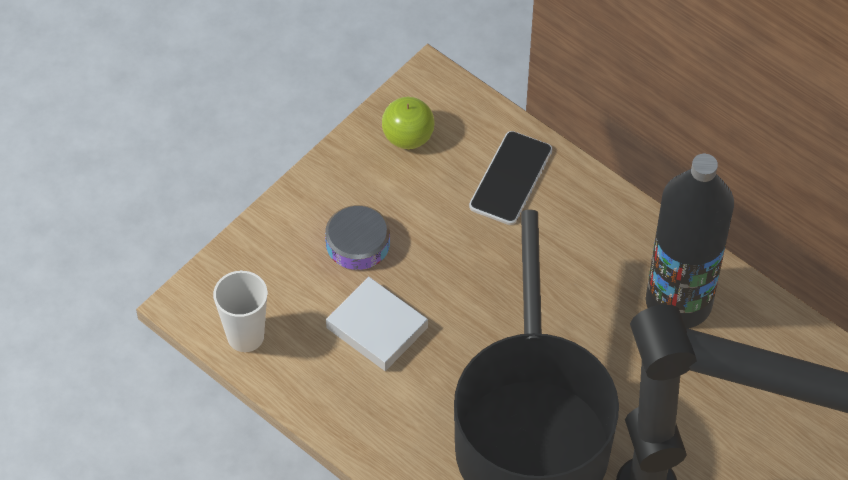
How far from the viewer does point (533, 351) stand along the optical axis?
2.813 m

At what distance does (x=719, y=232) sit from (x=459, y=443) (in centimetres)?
40.7

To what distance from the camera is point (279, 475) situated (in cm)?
352.5

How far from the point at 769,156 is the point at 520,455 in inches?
27.59

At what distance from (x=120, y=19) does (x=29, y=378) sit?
0.739m

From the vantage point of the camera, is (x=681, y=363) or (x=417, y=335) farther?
(x=417, y=335)

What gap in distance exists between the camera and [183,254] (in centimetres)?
374.8

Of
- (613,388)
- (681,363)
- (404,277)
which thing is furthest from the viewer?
(404,277)

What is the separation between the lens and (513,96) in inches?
154.65

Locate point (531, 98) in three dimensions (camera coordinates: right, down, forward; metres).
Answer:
(0.172, -0.227, 3.614)

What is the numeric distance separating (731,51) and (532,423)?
2.142 ft

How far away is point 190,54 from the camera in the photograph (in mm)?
3976

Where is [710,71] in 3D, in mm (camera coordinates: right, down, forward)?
(409, -241, 3218)

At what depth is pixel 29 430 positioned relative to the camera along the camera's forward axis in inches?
140.44

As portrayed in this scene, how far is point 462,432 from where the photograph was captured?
2708mm

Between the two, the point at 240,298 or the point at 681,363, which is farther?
the point at 240,298

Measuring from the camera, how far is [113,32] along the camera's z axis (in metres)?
4.002
